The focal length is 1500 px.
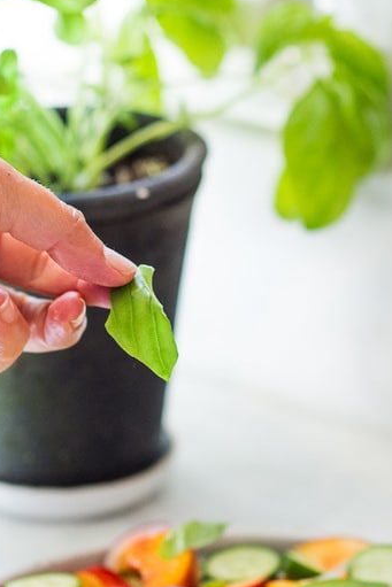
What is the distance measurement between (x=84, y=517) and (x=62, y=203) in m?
0.35

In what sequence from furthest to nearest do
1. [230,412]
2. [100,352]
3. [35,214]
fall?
[230,412] > [100,352] > [35,214]

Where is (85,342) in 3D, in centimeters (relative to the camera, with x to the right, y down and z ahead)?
(-8, 3, 105)

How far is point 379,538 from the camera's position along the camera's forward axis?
1.08 meters

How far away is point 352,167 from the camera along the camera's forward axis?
1.12 meters

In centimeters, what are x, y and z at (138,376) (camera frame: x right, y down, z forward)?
(-4, 6, 108)

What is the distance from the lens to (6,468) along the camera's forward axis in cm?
111

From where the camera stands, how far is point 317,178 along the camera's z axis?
3.64 feet

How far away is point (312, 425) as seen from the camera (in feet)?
4.16

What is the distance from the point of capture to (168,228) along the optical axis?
1037mm

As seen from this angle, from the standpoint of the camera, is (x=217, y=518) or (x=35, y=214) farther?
(x=217, y=518)

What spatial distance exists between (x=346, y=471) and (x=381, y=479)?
0.10ft

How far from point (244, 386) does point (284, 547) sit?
0.35 m

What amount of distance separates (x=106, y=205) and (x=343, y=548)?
0.28m

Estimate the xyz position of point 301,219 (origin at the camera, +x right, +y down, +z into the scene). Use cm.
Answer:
(8, -6, 118)

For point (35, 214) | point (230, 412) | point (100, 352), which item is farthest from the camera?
point (230, 412)

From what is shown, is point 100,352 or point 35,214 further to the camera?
point 100,352

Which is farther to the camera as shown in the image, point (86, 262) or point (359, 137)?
point (359, 137)

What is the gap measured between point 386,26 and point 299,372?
12.0 inches

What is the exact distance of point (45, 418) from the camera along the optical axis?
1078 millimetres

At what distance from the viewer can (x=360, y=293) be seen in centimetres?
122

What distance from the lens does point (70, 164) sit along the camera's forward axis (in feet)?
3.53

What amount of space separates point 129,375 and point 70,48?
0.43 m
